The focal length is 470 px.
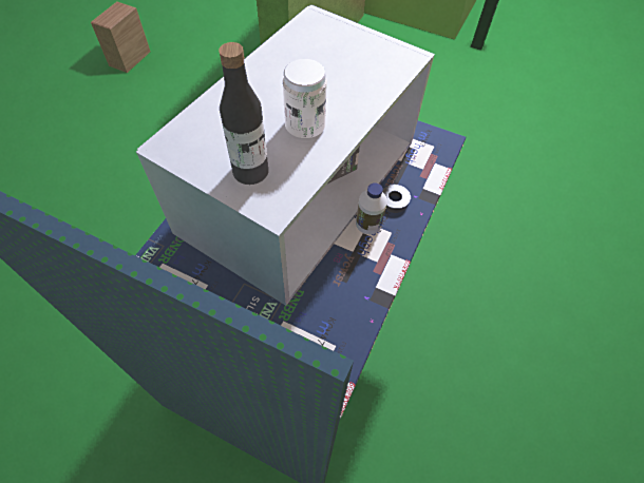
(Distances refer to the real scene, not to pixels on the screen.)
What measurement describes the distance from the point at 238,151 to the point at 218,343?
325 millimetres

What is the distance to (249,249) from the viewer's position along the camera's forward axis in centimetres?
83.0

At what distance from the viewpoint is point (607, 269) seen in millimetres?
1750

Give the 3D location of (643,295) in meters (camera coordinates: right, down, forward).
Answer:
(1.139, 0.193, 1.695)

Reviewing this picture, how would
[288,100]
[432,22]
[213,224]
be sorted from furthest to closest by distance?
1. [432,22]
2. [213,224]
3. [288,100]

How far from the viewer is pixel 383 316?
92.8cm

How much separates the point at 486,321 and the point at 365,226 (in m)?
0.84

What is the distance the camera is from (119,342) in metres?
0.81

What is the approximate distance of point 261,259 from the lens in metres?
0.83

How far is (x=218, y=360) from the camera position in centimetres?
55.4

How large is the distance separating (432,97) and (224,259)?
5.336 feet

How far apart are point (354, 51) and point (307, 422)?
28.28 inches

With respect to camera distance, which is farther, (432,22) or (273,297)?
(432,22)

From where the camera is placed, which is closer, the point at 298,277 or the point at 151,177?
the point at 151,177

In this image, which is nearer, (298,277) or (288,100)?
(288,100)

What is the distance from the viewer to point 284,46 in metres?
0.96

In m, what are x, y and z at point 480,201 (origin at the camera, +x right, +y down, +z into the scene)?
(0.635, -0.158, 1.904)

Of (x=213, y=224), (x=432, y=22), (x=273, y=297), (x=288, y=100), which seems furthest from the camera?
(x=432, y=22)

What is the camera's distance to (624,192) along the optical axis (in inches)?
76.55

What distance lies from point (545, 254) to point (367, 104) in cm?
120.8

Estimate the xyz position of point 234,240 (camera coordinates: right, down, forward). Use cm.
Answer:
(-15.5, -0.1, 84.1)

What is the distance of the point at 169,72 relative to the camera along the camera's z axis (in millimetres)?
2289

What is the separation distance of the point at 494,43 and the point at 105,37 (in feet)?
6.25
